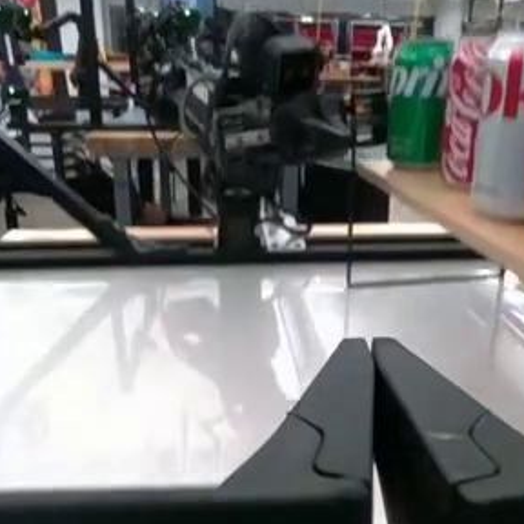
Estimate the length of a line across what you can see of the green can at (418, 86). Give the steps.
Physical span ≈ 11.7 cm
Edges: (410, 166), (424, 39)
Span in the image = √((424 - 410)² + (166 - 39)²) = 128 px
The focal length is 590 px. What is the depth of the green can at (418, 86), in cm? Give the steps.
Depth = focal length · physical span / span in the image = 590 · 11.7 / 128 = 53.9 cm
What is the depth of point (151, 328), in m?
0.588
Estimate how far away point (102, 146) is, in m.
2.126
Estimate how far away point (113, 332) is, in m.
0.578
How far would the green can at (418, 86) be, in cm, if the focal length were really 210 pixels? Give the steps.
Depth = focal length · physical span / span in the image = 210 · 11.7 / 128 = 19.2 cm
